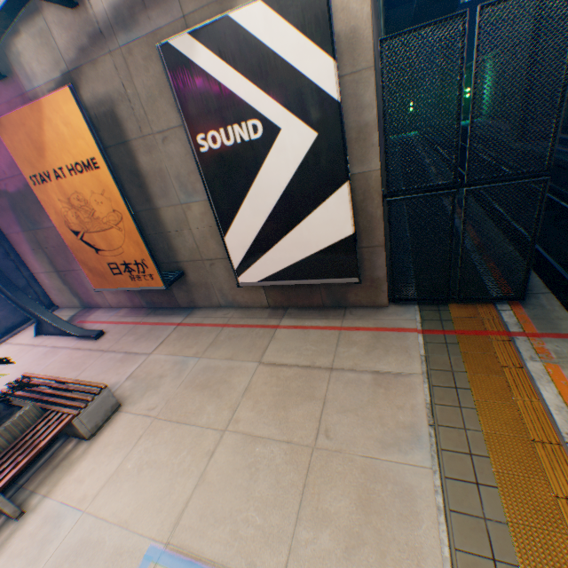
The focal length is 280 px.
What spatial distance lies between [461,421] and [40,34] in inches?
406

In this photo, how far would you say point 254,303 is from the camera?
7711 millimetres

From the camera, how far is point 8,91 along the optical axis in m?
6.66

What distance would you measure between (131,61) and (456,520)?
8679 mm

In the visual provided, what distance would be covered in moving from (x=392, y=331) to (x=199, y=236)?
16.5ft

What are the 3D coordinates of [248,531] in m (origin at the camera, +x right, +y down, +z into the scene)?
(-0.42, 2.93, 3.37)

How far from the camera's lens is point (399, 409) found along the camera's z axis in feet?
14.0

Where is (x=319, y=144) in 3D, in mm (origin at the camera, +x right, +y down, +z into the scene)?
(544, -2171, 4410)

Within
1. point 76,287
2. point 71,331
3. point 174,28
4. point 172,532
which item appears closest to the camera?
point 172,532

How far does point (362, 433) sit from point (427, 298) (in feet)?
11.5

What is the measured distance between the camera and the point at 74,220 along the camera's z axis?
22.9 ft

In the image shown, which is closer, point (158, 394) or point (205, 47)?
point (205, 47)

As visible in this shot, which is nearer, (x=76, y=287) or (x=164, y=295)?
(x=164, y=295)

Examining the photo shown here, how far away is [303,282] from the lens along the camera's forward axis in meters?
5.83

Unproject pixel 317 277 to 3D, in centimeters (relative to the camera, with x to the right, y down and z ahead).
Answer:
(66, -13, 566)

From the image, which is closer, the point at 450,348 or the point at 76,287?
the point at 450,348

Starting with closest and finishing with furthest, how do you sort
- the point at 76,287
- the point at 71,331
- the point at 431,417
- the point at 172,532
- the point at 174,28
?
the point at 172,532, the point at 431,417, the point at 174,28, the point at 71,331, the point at 76,287

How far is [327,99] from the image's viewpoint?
161 inches

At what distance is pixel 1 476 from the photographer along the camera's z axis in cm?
407

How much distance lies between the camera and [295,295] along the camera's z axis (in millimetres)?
7148

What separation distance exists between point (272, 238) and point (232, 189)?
117 cm

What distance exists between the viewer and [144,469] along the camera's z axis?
4352mm

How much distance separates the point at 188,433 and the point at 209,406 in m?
0.55
